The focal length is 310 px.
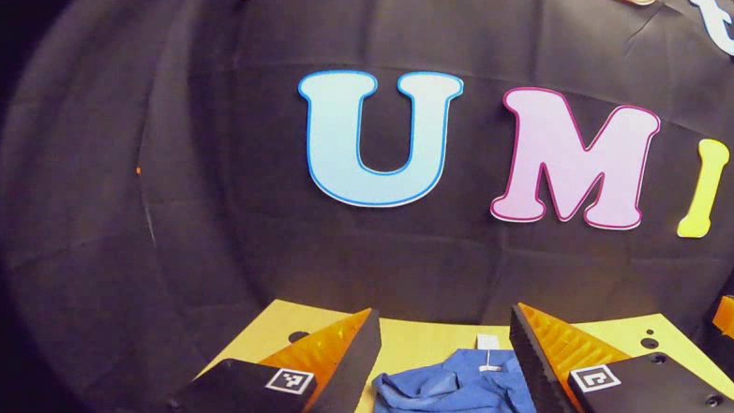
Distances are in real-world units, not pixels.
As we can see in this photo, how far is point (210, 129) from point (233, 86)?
13.4 cm

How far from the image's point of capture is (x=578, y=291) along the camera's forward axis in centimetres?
55.3

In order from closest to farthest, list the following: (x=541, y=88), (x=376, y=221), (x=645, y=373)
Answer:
1. (x=645, y=373)
2. (x=541, y=88)
3. (x=376, y=221)

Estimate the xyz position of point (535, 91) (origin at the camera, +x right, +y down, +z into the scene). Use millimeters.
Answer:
(308, -257, 469)

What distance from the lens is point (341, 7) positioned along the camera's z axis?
1.695 ft

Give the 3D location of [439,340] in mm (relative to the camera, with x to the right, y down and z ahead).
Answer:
(145, 341, 597)

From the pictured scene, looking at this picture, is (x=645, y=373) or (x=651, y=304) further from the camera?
(x=651, y=304)

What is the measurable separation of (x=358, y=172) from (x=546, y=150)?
14.77 inches

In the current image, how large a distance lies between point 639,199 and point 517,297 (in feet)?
1.271

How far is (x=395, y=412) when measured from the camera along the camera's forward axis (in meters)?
0.381

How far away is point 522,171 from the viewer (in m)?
0.518

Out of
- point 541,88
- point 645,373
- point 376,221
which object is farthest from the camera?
point 376,221

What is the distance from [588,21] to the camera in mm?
385

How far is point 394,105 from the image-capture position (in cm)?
54.9

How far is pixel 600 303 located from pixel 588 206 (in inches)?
12.32

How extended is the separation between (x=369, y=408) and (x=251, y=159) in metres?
0.624

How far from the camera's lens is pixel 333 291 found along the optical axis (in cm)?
71.5

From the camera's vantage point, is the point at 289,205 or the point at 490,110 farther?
the point at 289,205

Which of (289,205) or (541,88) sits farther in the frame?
(289,205)

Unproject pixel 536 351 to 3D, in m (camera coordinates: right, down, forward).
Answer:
(0.058, 0.062, 0.085)

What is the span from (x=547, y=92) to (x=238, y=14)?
77.7 centimetres

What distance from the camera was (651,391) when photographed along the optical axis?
1.43 inches

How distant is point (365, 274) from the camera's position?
2.216 ft
